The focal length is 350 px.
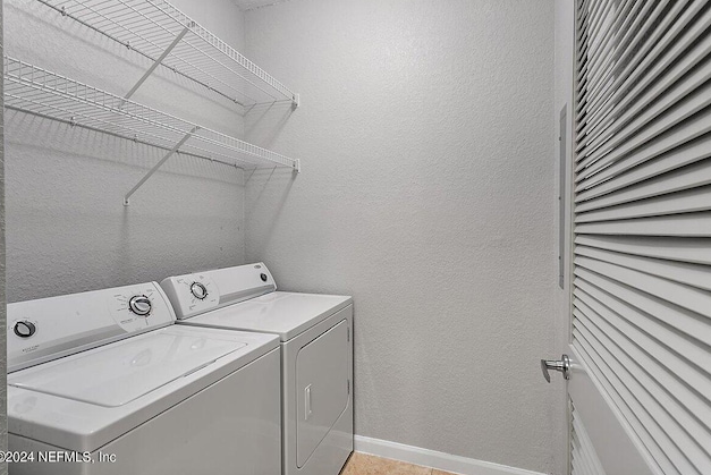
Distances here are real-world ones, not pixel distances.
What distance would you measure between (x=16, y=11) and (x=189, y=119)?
799 mm

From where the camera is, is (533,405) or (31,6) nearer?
(31,6)

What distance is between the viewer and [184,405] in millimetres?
921

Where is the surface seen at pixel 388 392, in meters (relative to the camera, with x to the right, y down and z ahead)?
(0.20, 0.92, 2.07)

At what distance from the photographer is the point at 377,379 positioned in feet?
6.87

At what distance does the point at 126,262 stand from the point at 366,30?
1.83m

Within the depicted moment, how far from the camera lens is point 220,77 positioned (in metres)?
2.15

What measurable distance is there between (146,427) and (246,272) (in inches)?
50.0

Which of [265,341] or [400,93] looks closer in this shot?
[265,341]

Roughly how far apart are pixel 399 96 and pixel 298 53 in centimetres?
75

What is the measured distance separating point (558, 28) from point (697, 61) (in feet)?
4.99

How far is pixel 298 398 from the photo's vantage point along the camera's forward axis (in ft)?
4.75

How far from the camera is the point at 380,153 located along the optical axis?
2.06 metres

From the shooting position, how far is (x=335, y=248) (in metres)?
2.17

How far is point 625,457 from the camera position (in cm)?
60

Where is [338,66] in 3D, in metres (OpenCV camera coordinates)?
(-0.11, -1.06, 2.14)

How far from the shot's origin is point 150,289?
1.51m

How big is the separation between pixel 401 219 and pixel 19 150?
1.68 m

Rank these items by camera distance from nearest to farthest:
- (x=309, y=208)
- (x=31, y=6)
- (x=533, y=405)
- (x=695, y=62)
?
(x=695, y=62)
(x=31, y=6)
(x=533, y=405)
(x=309, y=208)

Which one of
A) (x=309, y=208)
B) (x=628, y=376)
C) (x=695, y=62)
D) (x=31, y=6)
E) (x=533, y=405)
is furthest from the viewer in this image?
(x=309, y=208)

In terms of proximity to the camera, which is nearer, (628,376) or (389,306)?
(628,376)

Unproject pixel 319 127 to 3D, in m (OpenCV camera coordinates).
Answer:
(-0.23, -0.70, 2.19)

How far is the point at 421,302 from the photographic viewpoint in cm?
200
